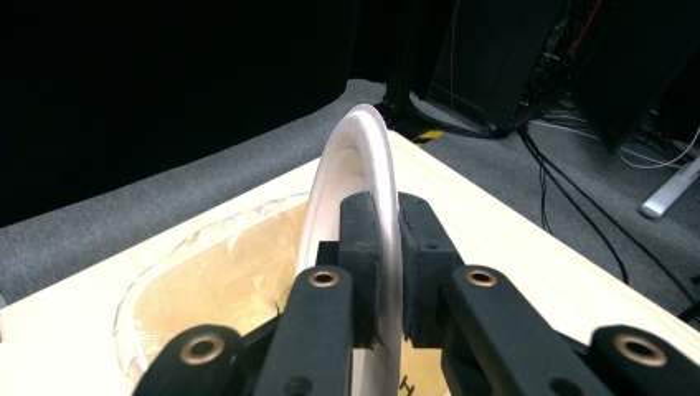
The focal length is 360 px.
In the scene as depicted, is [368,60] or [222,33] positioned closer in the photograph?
[222,33]

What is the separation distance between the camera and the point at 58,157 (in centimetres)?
92.6

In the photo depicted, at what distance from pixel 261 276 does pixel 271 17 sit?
1056 mm

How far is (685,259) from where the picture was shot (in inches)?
48.61

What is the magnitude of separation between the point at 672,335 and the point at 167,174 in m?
1.414

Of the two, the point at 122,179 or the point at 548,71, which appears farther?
the point at 548,71

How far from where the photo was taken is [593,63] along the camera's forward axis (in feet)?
5.466

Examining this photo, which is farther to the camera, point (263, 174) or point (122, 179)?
point (263, 174)

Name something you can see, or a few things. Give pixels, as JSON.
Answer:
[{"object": "plate", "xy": [352, 188]}]

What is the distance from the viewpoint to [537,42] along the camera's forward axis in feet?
4.468

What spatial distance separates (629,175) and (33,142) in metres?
2.097

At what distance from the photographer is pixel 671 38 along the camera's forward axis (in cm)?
122.9

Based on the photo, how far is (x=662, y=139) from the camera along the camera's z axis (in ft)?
5.632

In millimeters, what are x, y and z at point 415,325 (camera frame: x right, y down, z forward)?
(15, 29, 81)

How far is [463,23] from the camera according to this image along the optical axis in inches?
56.99

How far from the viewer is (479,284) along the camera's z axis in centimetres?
6.7

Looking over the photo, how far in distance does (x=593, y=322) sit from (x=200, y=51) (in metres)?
1.082

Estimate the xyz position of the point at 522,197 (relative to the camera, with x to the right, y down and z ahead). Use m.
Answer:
(0.682, -0.002, 1.410)
